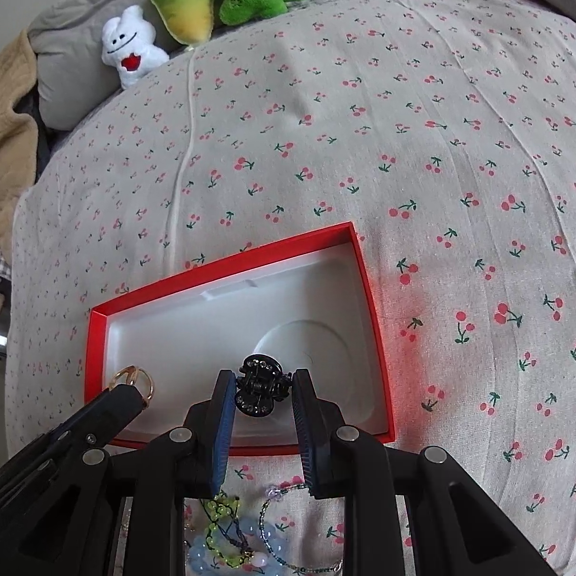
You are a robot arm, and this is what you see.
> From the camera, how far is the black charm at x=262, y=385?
12.2 cm
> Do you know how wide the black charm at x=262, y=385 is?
2.7 cm
